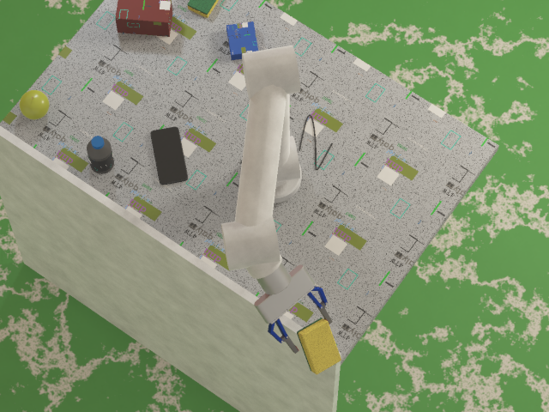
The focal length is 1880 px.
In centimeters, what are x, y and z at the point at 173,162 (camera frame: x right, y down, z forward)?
(-24.7, -10.6, 459.8)

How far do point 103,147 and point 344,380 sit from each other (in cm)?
115.7

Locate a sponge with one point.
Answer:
(318, 346)

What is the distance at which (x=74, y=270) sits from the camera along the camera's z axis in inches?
201.22

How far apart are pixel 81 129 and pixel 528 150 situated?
1.520 metres

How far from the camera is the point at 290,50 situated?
13.387 feet

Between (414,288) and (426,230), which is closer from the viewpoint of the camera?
(426,230)

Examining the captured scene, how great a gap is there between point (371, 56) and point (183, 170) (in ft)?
4.089

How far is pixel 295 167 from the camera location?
4456 mm

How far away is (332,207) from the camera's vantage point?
4.559 metres

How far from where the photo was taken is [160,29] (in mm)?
4713

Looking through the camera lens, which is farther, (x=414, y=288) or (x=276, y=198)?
(x=414, y=288)

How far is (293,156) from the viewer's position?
4.449 m

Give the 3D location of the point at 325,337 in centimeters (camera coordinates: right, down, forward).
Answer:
(11.4, 29.5, 420.5)

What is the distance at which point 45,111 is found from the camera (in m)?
4.621

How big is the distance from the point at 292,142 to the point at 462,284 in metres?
1.101

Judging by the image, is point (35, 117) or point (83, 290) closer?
point (35, 117)

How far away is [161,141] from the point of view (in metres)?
4.621
